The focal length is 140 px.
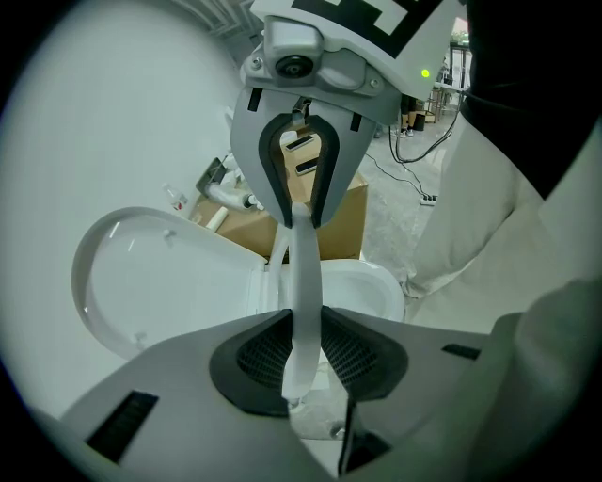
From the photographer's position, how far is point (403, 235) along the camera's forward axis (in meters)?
0.912

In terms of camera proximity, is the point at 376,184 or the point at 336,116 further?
the point at 376,184

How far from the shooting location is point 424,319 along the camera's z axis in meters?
0.594

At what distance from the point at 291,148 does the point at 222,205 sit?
46.8cm

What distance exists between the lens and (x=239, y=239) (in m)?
0.500

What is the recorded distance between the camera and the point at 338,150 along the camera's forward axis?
86 mm

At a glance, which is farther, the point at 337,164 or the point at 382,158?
the point at 382,158

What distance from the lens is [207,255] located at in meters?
0.384

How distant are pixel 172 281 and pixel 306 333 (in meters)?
0.372

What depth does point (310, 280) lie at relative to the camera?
4.30 inches

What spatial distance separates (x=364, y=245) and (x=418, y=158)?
1.464 metres

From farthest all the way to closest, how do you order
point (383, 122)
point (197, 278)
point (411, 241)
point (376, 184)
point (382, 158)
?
point (382, 158) > point (376, 184) > point (411, 241) > point (197, 278) > point (383, 122)

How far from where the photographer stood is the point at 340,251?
0.691 meters

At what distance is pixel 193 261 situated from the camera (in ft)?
1.116

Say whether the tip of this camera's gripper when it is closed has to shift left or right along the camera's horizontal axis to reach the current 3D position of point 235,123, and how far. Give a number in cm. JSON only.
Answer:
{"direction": "left", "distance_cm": 5.1}

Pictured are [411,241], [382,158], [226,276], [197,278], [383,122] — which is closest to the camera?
[383,122]

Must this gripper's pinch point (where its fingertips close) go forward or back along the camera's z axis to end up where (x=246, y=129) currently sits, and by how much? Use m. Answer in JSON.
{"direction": "back", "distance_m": 0.035}

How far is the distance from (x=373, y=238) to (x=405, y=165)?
3.676 ft

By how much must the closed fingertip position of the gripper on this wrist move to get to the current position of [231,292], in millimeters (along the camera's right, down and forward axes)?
(-242, 123, 321)

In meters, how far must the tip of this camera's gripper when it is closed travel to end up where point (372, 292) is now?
0.513

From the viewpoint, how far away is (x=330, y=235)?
22.37 inches

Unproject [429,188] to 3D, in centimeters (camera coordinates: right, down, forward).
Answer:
(122.4, -49.0, 105.3)

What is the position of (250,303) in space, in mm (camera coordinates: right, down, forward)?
(-184, 229, 468)

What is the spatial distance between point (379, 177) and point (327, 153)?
5.050 feet

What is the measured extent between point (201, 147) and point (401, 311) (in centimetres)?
138.9

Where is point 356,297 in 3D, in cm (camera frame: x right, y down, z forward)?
(23.6, 25.5, 57.3)
